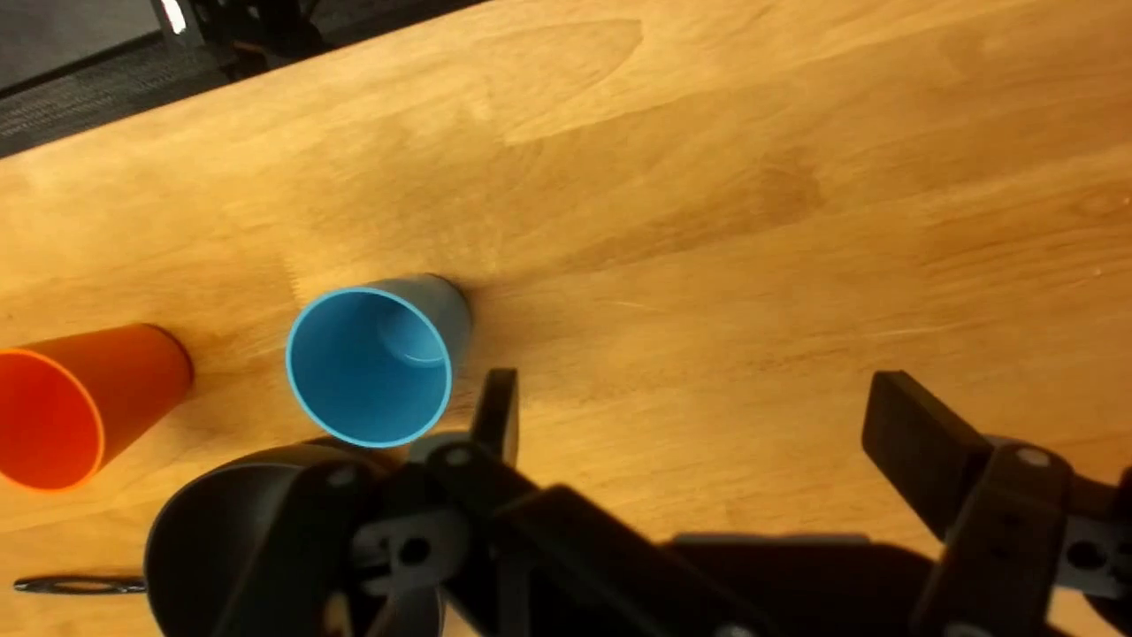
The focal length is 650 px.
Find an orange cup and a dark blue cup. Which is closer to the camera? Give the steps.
Orange cup: at (92, 386), depth ≈ 31.7 cm
Dark blue cup: at (378, 337), depth ≈ 37.0 cm
Depths: 31.7 < 37.0
Closer: orange cup
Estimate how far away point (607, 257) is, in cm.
35.4
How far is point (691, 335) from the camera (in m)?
0.361
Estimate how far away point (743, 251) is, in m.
0.345
